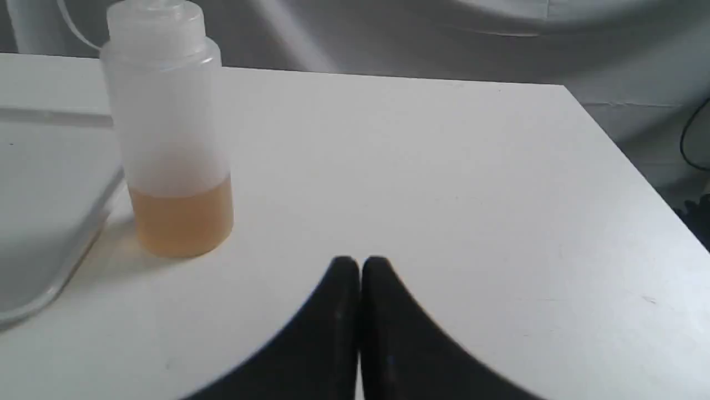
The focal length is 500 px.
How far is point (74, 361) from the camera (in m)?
0.294
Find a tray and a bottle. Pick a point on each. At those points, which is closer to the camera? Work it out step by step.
Tray: at (44, 194), depth ≈ 41.0 cm
Bottle: at (166, 138), depth ≈ 32.1 cm
Comparison: 32.1 < 41.0
Answer: bottle
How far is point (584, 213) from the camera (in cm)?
48.0
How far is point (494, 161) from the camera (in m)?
0.541
